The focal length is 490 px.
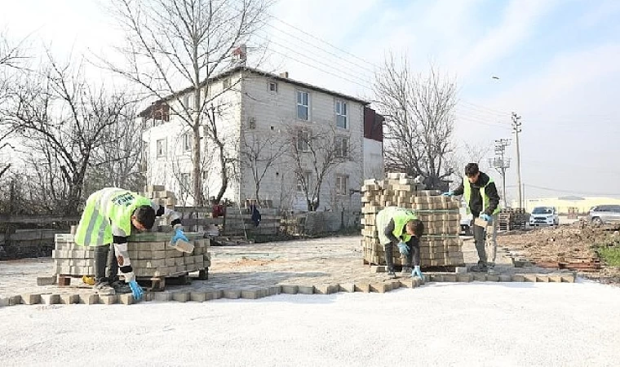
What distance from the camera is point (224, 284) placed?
7598 millimetres

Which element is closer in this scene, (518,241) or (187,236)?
(187,236)

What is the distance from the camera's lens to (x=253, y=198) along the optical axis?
89.3ft

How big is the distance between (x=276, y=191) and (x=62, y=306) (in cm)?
2271

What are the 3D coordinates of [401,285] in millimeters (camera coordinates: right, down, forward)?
(1367, 1525, 7301)

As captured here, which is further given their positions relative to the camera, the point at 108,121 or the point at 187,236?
the point at 108,121

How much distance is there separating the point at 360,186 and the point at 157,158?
45.7ft

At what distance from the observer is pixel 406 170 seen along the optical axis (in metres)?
33.9

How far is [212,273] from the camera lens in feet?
29.7

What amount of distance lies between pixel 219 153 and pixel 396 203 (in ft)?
65.0

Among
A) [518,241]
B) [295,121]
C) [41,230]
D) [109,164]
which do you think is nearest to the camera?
[41,230]

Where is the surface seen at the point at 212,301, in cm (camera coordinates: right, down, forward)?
(-125, 151, 629)

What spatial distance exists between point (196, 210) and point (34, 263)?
6.95 m

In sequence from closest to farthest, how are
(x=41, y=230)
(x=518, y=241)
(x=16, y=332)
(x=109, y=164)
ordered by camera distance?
(x=16, y=332), (x=41, y=230), (x=518, y=241), (x=109, y=164)

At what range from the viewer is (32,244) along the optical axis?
14336mm

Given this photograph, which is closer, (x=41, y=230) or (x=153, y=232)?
(x=153, y=232)

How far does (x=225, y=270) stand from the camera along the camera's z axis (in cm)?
979

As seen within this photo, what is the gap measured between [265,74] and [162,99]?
5.67 metres

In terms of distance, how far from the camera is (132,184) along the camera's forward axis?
26750 mm

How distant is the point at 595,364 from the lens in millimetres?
3764

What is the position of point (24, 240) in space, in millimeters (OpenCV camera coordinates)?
(-8228, 1632, 14109)

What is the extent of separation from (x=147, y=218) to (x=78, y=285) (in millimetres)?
2161

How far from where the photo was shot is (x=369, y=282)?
7.36 metres
